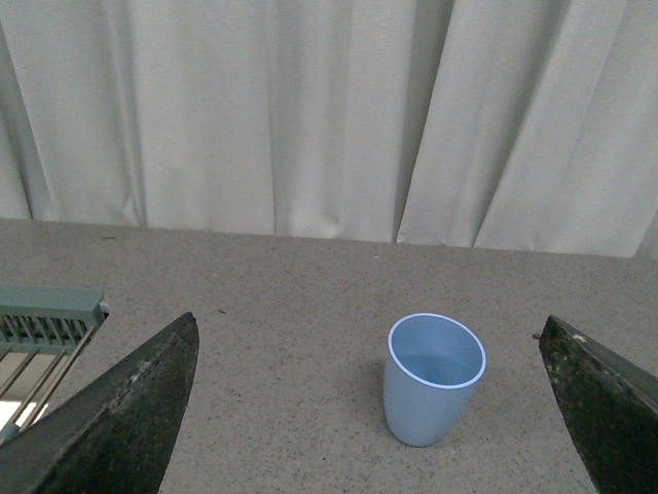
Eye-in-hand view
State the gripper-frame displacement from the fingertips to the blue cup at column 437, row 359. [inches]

Right by 3.6 inches, then down by 8.1 inches, then forward by 7.9 inches.

